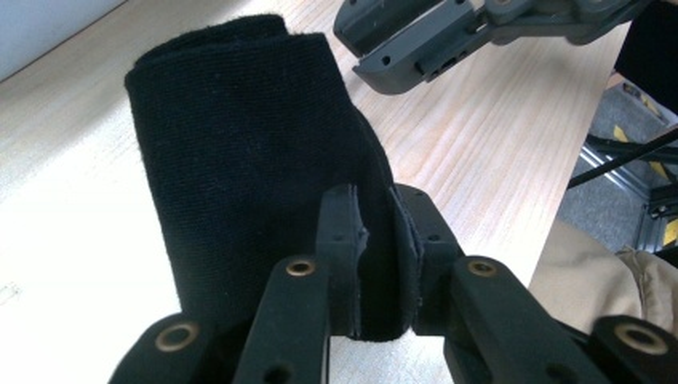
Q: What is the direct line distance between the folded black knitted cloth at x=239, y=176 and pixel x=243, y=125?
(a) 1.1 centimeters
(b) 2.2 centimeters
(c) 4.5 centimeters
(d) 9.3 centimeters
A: a
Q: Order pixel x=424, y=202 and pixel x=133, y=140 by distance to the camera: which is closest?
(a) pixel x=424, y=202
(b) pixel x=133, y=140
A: a
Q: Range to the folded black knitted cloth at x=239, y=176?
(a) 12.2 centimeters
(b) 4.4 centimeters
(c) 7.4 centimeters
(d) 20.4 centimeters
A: c
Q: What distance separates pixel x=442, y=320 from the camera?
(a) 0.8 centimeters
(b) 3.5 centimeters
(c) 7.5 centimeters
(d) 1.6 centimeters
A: c
